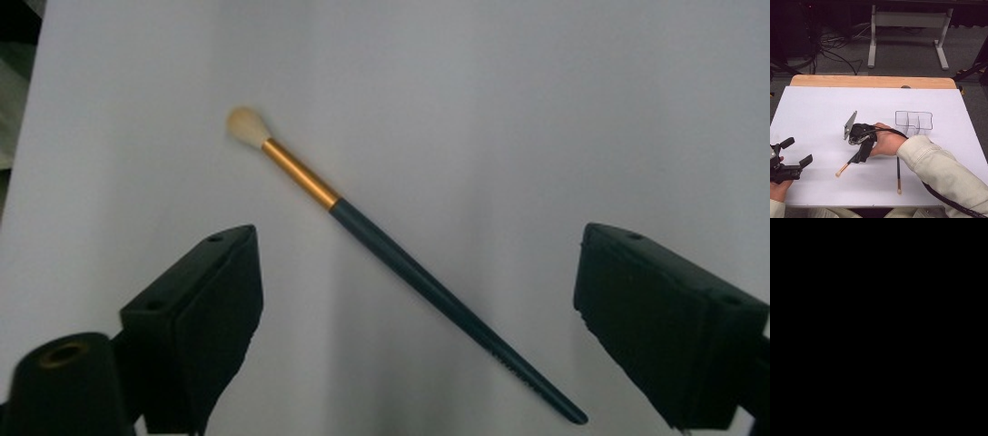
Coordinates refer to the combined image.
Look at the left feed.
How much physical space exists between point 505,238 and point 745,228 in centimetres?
8.4

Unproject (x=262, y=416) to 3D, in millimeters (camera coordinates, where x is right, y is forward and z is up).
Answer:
(-43, 137, -69)

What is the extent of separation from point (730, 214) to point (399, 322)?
0.12 m

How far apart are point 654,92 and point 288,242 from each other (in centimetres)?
14.8

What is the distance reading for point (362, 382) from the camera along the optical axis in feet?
0.45

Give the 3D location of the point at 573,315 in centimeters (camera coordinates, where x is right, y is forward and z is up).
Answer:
(6.6, 13.7, -3.4)

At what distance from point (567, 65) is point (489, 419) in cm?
13.3

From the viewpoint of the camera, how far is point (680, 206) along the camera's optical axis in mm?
141

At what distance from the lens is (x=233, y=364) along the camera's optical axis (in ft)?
0.26

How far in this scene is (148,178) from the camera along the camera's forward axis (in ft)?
0.50

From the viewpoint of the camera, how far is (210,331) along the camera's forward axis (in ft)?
0.23

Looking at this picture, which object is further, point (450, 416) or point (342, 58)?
point (342, 58)

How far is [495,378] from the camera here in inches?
5.32

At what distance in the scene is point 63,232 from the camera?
15.1 cm

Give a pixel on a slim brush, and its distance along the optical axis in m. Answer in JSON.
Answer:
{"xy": [399, 260], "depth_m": 0.138}

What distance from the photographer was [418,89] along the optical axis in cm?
15.2

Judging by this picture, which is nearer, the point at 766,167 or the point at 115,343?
the point at 115,343

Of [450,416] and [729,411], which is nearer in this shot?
[729,411]
